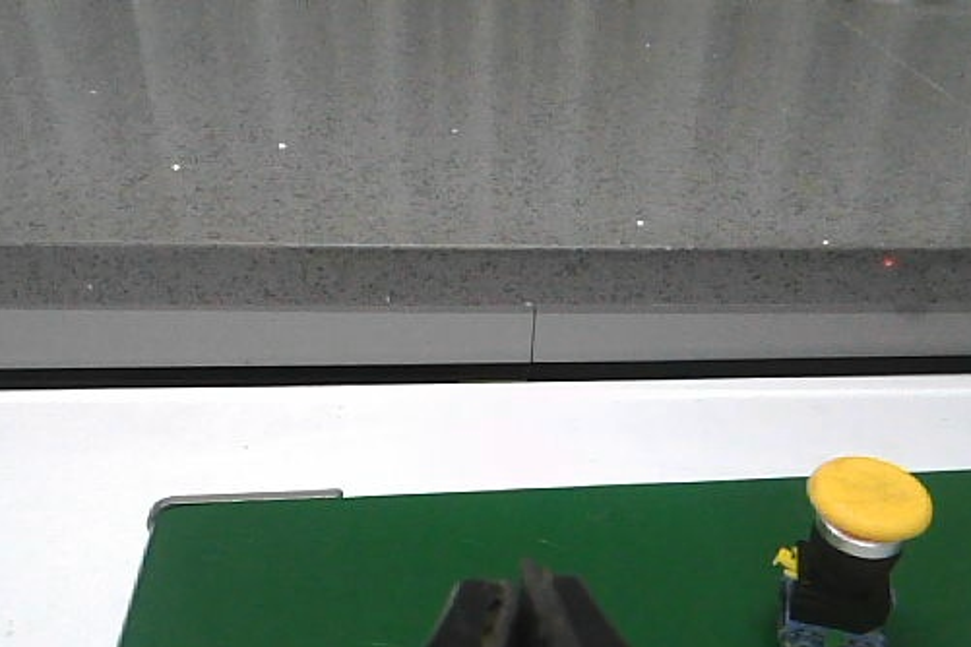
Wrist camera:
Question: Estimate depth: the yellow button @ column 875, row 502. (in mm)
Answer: 307

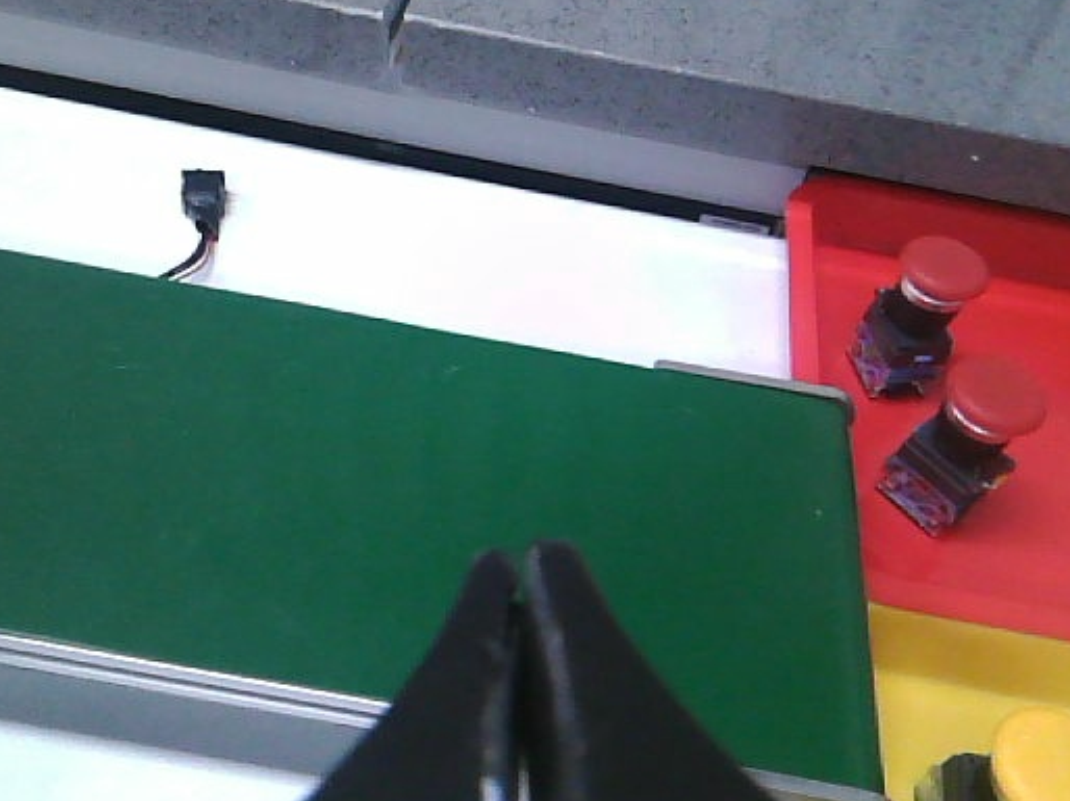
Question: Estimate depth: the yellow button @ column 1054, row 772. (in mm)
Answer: 303

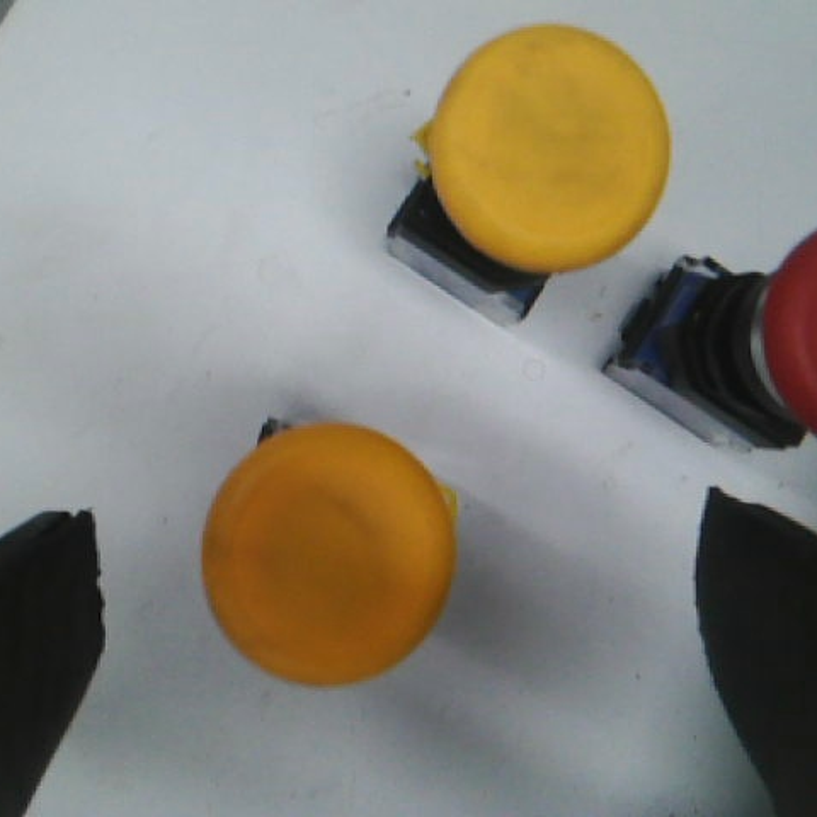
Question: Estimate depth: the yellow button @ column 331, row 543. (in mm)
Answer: 124

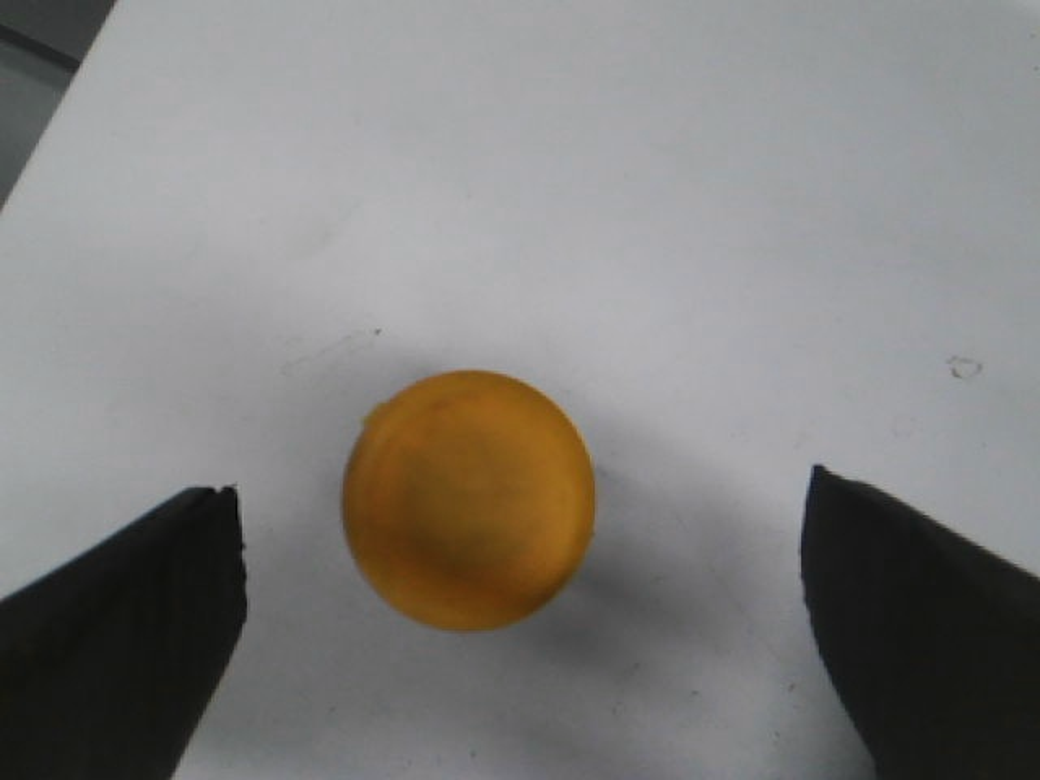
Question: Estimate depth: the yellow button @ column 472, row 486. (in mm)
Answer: 120

